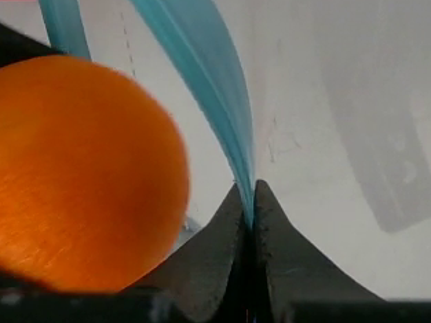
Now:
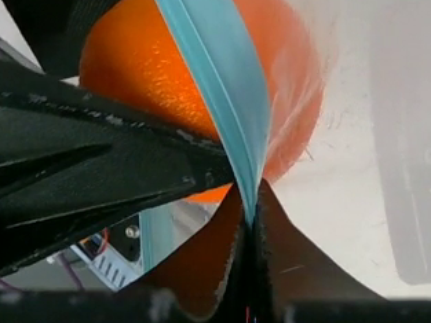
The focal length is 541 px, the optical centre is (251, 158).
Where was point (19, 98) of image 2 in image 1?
moved
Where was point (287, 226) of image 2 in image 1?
on the gripper
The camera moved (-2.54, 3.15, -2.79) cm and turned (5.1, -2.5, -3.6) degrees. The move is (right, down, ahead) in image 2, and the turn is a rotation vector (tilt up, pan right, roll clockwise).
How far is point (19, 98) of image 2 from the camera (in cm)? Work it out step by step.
Same point in image 1: it moved, so can't triangulate
Depth by eye ≈ 12.4 cm
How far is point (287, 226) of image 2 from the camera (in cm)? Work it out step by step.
Same point in image 1: it moves with the camera, so can't triangulate
Depth by eye ≈ 11.8 cm
